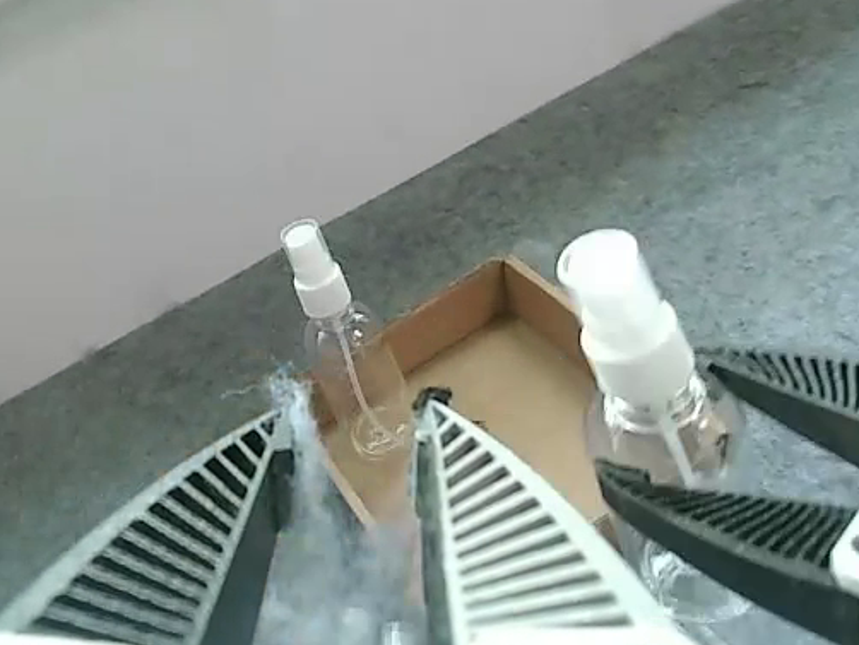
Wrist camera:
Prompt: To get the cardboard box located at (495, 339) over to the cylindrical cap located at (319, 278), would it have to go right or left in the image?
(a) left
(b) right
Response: a

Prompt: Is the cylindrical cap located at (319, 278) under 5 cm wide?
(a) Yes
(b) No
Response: a

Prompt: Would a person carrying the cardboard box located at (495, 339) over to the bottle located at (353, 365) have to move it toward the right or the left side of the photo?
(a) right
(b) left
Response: b

